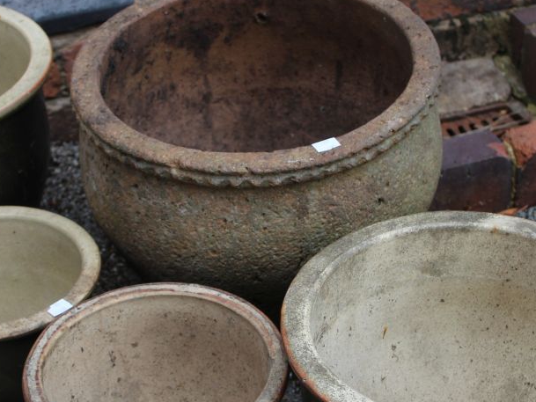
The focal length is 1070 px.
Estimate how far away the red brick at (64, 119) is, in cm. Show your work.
Edges: (59, 97), (65, 142)
Real size ≈ 19.3 cm
Apparent size = sqrt((65 - 59)^2 + (142 - 97)^2) = 45 px
Distance = focal length * real size / apparent size = 1070 * 19.3 / 45 = 458.9 cm
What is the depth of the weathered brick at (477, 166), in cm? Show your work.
Edges: (441, 171), (514, 171)
Real size ≈ 26.7 cm
Apparent size = 514 - 441 = 73 px
Distance = focal length * real size / apparent size = 1070 * 26.7 / 73 = 391.4 cm
